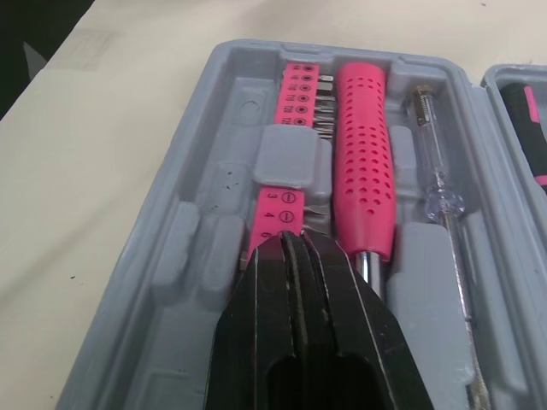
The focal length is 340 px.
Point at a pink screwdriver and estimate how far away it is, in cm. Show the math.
Pixel: (365, 204)
Edge pixels: (335, 180), (393, 180)
Span in pixels = 393 - 335 = 58 px
Physical span ~ 2.0 cm
Depth = focal length * physical span / span in pixels = 340 * 2.0 / 58 = 11.7 cm
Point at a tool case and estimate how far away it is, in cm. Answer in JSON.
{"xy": [143, 359], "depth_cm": 8.9}
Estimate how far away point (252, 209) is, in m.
0.116
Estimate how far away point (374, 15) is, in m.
0.218
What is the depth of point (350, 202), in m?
0.111
